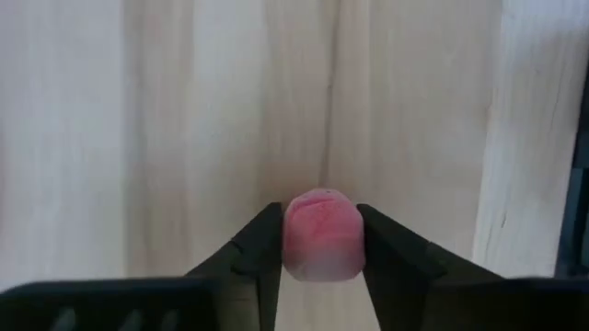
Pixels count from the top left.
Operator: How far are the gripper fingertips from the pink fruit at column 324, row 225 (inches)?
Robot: around 0.9 in
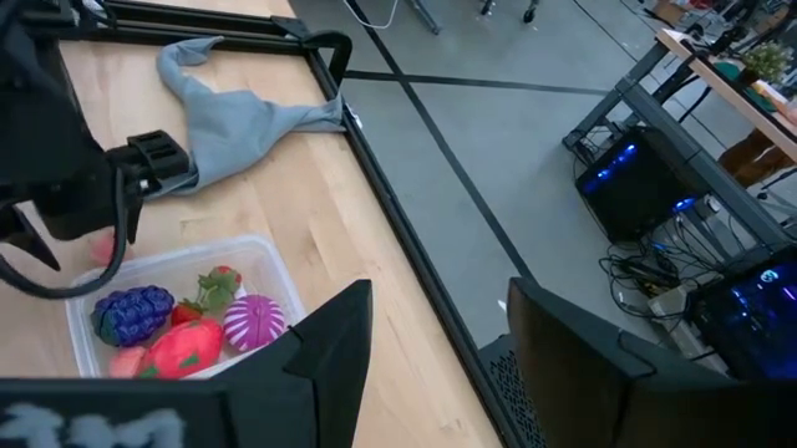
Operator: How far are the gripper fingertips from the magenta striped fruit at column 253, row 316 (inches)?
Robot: around 12.1 in
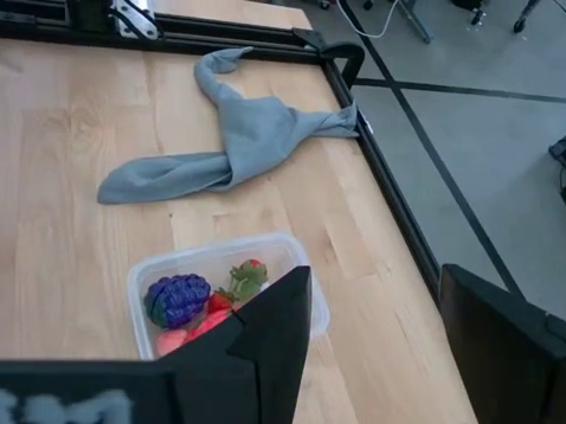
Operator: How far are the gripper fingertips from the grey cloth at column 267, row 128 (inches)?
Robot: around 17.3 in
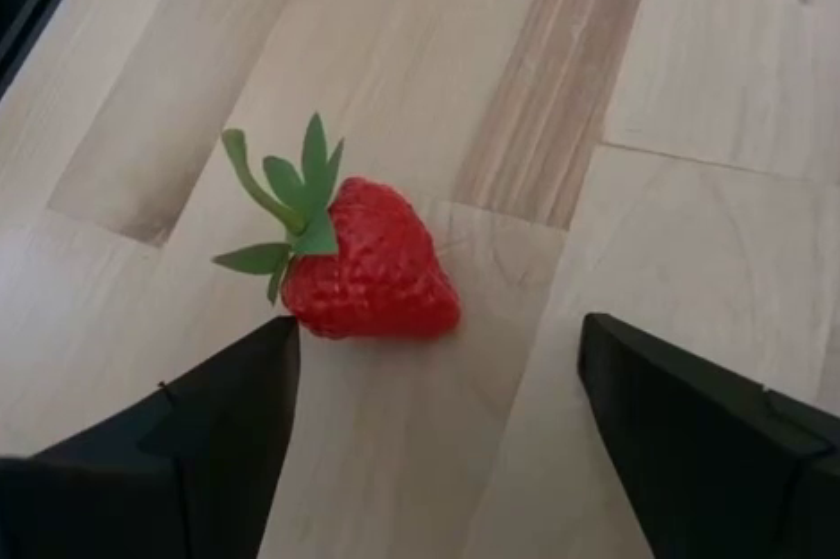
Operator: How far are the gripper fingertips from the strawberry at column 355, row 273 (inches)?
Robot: around 0.8 in
